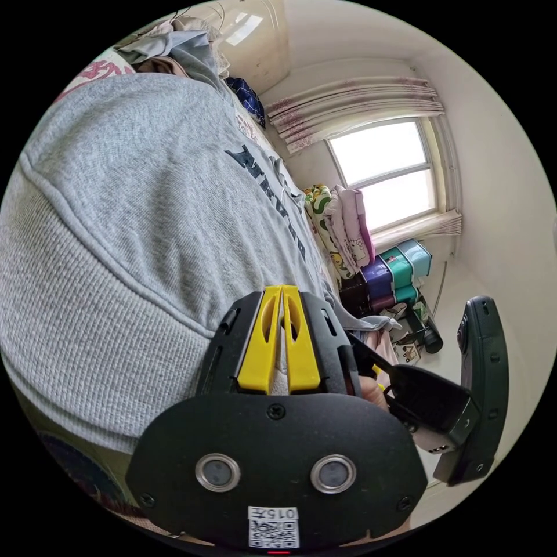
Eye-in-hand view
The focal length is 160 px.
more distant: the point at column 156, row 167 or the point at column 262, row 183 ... point at column 262, row 183
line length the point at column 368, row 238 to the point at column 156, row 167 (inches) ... 73.8
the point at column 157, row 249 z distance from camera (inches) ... 3.7
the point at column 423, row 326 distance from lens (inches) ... 66.7
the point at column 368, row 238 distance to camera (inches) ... 62.5
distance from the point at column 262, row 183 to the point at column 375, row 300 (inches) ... 97.3
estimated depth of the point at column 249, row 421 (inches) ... 1.7
